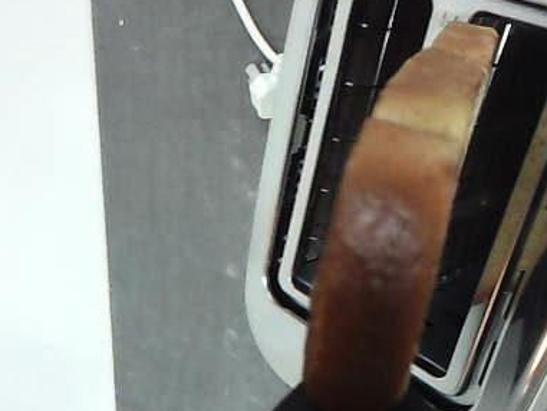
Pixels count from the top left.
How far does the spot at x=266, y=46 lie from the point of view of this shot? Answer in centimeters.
52.0
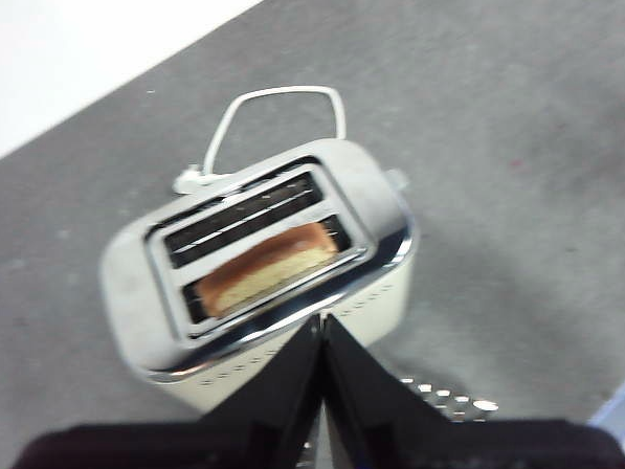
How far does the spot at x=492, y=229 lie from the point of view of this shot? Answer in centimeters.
57.2
